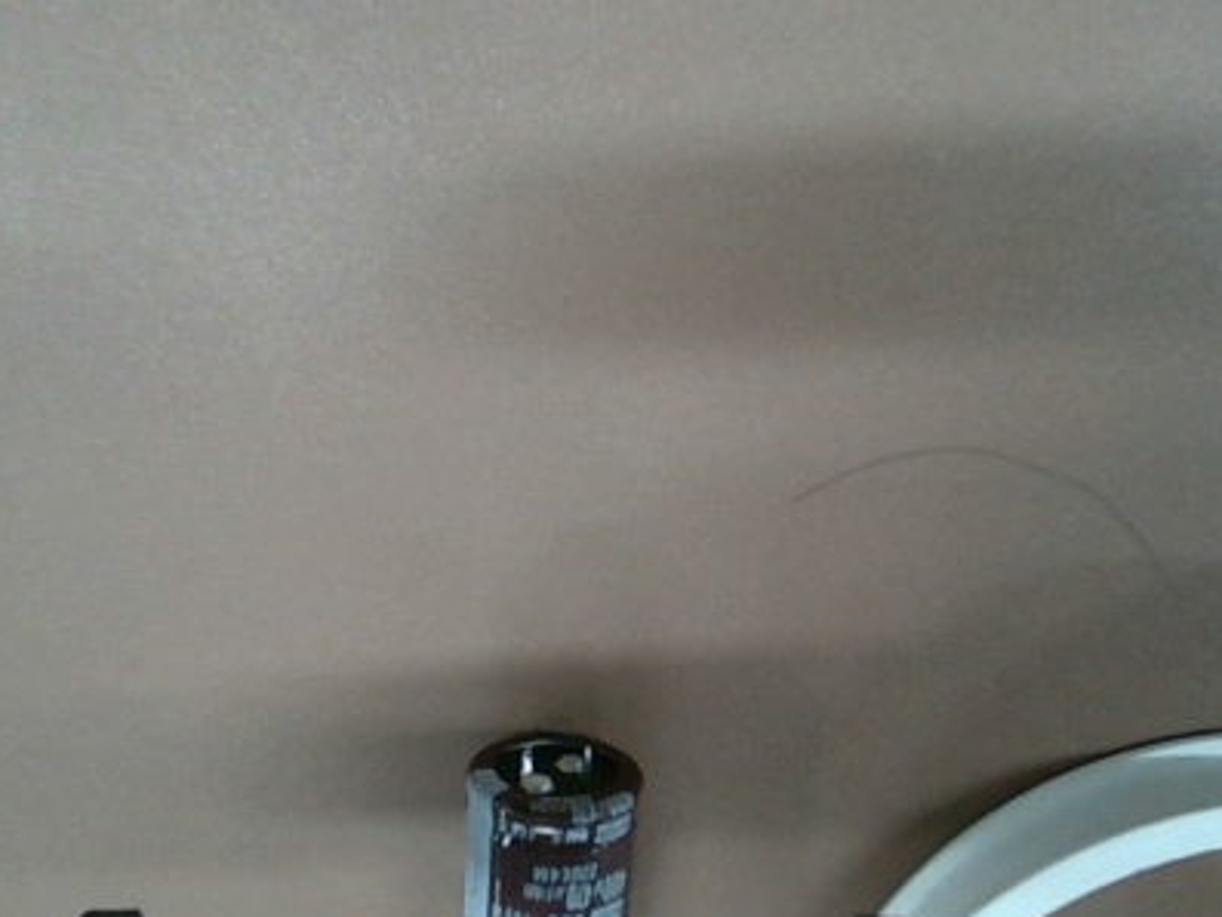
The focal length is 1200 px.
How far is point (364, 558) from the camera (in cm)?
21.4
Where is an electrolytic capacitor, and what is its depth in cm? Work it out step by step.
Pixel: (549, 893)
Endpoints: (464, 884), (630, 895)
Size in pixels = sqrt((630 - 464)^2 + (895 - 884)^2) = 166 px
True size ≈ 2.8 cm
Distance from the camera = focal length * true size / size in pixels = 1200 * 2.8 / 166 = 20.2 cm
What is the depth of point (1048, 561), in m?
0.21
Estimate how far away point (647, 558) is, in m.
0.21
